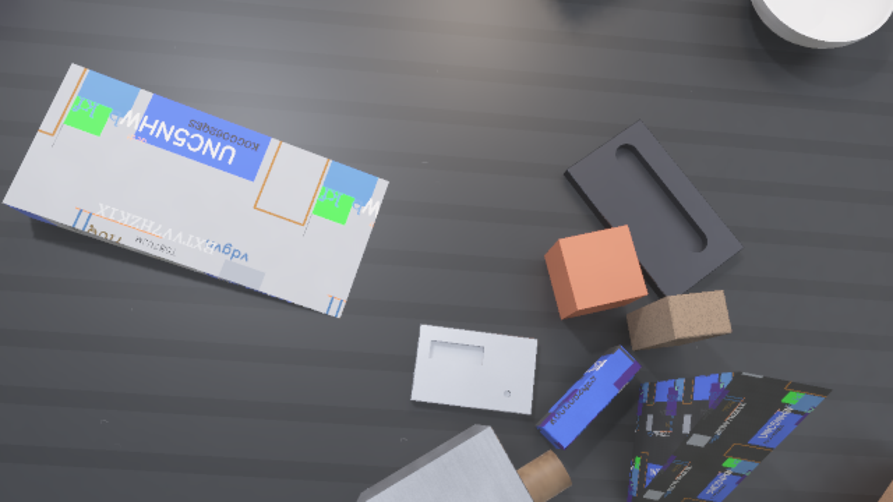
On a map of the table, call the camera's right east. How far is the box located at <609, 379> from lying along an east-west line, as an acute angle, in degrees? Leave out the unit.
44
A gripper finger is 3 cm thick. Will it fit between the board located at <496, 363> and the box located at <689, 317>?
Yes
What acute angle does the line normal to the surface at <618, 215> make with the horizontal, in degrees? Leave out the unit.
90
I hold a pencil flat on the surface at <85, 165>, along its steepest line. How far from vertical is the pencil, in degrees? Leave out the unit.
82
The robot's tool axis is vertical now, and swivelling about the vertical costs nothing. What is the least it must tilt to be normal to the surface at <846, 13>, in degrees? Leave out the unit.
39
